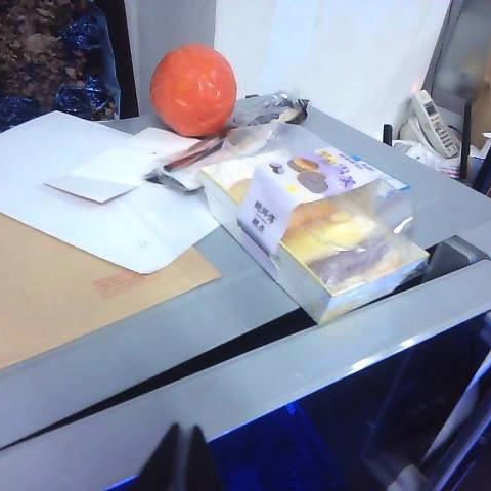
- Relative to my gripper, is the brown envelope near (7, 276) on the left or the right?
= left
- What is the fingertip distance to the orange ball near (191, 90) (m)? Just the number.
= 0.340
- How far forward of the tool tip is the brown envelope near (7, 276), along the tool axis (m)? Just the number.
= 0.157
